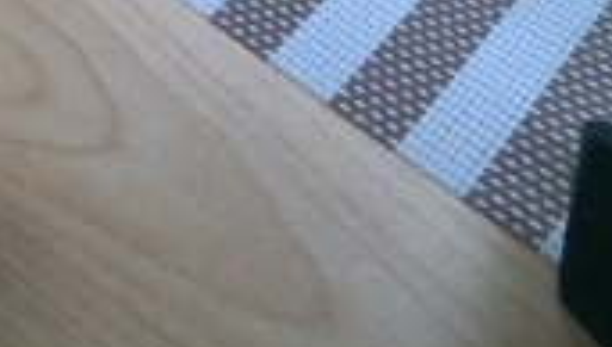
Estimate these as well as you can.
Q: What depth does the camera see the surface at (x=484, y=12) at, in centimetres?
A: 12.5 cm.
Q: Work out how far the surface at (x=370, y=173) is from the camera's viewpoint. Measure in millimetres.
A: 110 mm.
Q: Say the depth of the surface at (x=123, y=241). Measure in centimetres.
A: 10.1 cm.
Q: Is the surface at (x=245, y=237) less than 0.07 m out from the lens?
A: No.
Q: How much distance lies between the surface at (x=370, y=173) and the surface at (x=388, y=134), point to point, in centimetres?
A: 0.7 cm.
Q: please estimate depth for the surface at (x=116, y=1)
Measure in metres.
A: 0.116 m.
